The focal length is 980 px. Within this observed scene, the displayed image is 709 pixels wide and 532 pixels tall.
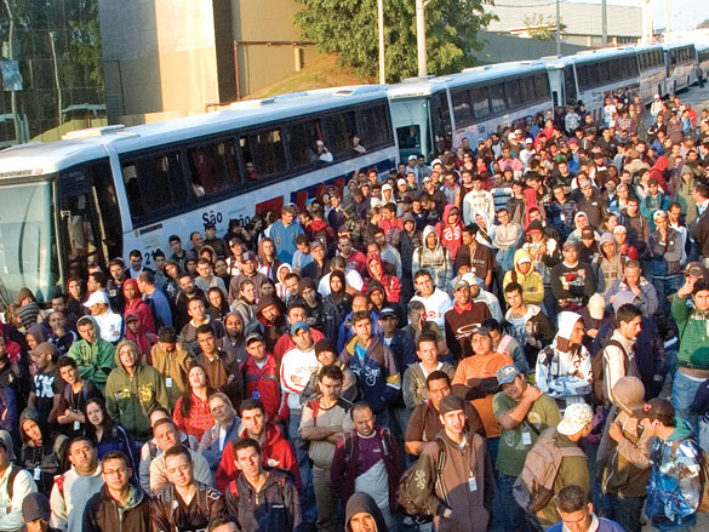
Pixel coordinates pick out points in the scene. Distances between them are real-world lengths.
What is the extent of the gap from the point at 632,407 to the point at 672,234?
5464mm

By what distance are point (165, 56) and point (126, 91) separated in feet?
11.1

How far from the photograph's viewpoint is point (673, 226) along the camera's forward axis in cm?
1136

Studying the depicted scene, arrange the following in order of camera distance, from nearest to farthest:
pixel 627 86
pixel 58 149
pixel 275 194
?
pixel 58 149
pixel 275 194
pixel 627 86

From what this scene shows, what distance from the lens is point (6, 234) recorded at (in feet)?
41.9

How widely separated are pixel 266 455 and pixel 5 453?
5.95 feet

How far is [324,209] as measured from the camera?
16007 mm

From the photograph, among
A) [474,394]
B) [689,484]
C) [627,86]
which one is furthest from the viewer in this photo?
[627,86]

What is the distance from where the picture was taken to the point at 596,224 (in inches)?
513

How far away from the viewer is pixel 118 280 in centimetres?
1184

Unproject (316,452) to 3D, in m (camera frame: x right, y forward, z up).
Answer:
(-0.28, 7.24, -1.38)

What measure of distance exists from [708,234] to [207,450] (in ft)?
23.9

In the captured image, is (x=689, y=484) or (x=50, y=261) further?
(x=50, y=261)

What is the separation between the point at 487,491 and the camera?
6.23 meters

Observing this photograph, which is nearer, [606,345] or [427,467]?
[427,467]

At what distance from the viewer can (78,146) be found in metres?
13.8

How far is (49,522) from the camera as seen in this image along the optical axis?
232 inches

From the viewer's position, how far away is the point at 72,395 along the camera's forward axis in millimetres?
8097

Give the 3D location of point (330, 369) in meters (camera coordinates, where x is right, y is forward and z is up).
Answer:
(-0.18, 7.22, -0.76)

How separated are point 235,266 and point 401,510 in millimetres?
5627

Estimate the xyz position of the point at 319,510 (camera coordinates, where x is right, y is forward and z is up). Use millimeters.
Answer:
(-265, 7353, -1842)

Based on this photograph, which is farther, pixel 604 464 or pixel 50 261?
pixel 50 261

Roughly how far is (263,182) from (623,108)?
13.7 metres
